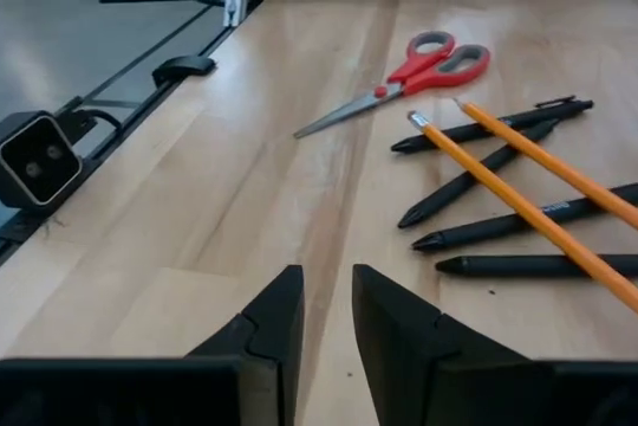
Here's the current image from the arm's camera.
Ignoring sideways offset, the orange pencil at (x=632, y=296) is ahead of the fingertips along the gripper's axis by 2.9cm.
The left/right gap between the gripper fingers and the red-handled scissors measures 10.3cm right.
The approach depth from the fingertips to the red-handled scissors is about 23.4cm.
Horizontally, the orange pencil at (x=632, y=296) is offset from the gripper to the right.
